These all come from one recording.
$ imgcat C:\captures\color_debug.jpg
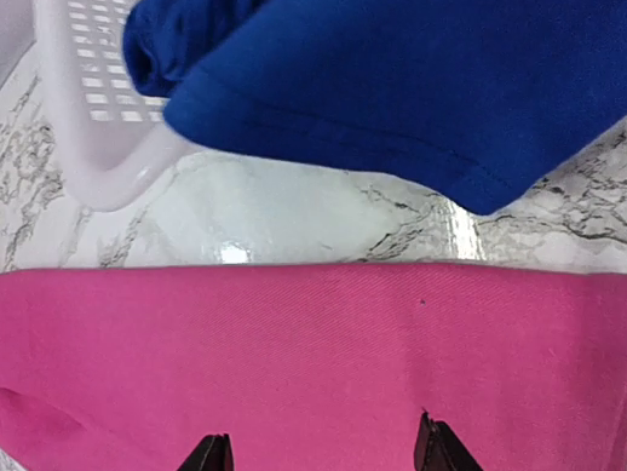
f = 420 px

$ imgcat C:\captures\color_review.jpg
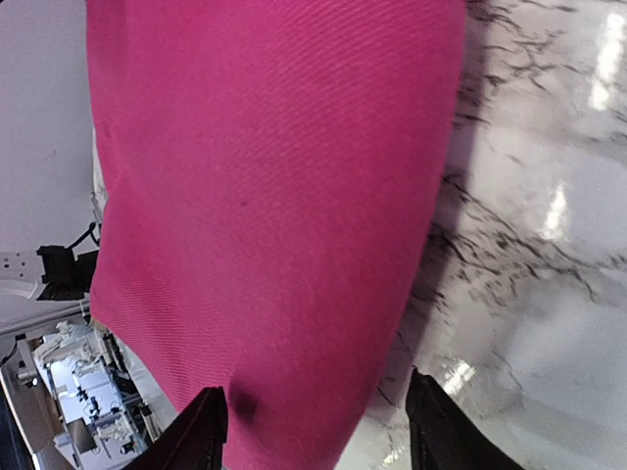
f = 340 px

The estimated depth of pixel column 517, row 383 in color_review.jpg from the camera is 85 mm.
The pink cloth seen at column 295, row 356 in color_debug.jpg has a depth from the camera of 203 mm.
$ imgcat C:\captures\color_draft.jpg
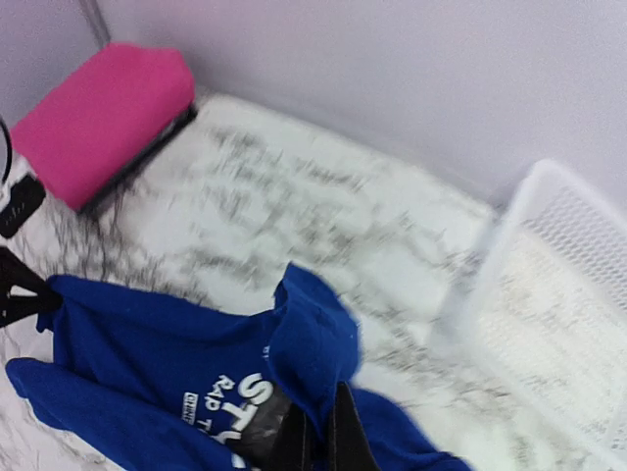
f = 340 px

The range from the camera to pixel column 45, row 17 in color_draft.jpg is 431 mm.
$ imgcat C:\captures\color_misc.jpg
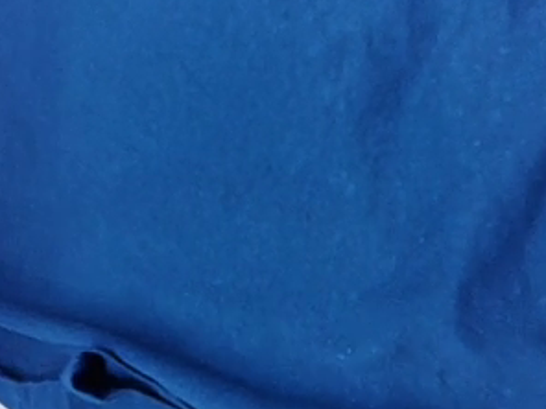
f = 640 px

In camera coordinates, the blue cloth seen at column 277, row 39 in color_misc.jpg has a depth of 168 mm.
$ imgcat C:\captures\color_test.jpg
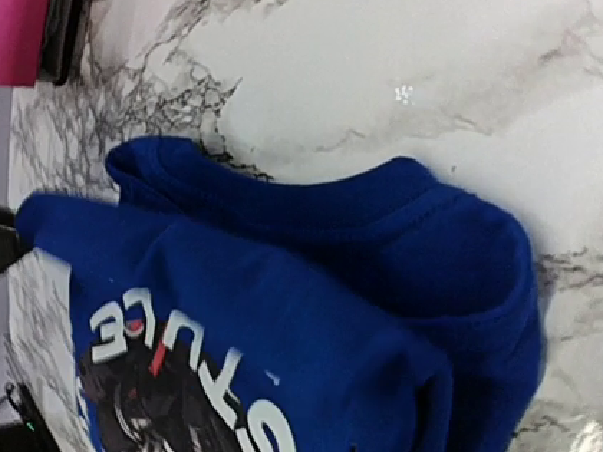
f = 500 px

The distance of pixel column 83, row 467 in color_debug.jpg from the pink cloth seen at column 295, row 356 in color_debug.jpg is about 304 mm.
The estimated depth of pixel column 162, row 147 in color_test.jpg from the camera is 233 mm.
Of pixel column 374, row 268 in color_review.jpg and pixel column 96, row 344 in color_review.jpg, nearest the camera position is pixel column 374, row 268 in color_review.jpg.
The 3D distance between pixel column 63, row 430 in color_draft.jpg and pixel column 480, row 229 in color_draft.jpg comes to 600 mm.
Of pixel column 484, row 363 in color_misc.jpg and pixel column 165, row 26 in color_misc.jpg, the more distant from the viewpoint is pixel column 165, row 26 in color_misc.jpg.
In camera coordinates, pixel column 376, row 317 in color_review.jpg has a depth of 80 mm.
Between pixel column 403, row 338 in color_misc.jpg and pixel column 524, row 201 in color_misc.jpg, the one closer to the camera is pixel column 524, row 201 in color_misc.jpg.
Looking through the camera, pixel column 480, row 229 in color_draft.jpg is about 431 mm away.
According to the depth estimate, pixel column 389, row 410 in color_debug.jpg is 181 mm from the camera.
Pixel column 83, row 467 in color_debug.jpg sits 327 mm from the camera.
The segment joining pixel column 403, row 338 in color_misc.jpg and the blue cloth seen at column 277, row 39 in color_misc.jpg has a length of 85 mm.
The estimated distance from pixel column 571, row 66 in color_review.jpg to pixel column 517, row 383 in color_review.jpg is 93 mm.
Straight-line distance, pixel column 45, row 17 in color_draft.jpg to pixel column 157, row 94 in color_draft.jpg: 353 mm.
